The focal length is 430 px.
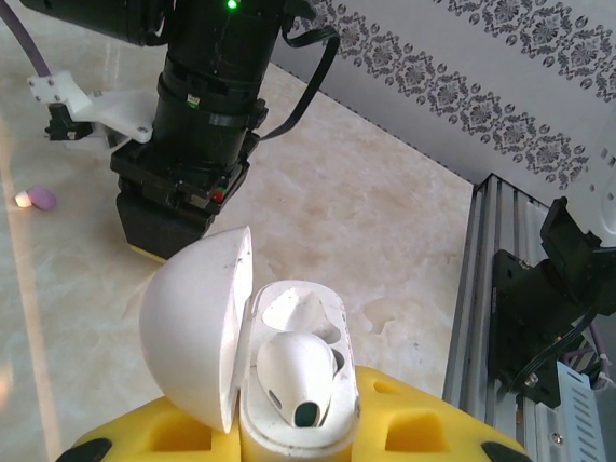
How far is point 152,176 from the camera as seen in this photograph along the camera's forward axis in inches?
9.51

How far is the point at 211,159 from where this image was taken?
0.258 meters

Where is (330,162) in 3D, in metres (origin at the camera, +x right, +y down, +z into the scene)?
(0.028, -0.085, 0.531)

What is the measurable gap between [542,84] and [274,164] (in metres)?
0.419

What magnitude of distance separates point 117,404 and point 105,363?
0.028 metres

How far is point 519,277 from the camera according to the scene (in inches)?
18.14

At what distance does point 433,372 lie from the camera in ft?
1.191

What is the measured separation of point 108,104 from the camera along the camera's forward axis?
0.878 ft

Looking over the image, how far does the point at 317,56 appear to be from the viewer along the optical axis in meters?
0.713

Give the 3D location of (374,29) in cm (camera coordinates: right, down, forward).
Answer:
(10.3, -31.0, 66.1)

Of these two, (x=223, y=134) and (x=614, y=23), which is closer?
(x=223, y=134)

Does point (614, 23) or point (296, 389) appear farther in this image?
point (614, 23)

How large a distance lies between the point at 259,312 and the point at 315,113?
550 millimetres

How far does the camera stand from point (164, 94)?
241 mm

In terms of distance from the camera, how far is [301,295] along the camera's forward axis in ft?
0.316

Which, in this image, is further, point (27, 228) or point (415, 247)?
point (415, 247)

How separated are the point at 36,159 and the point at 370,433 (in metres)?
0.380

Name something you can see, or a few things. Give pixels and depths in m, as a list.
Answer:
- charging case (287, 452): 0.062 m
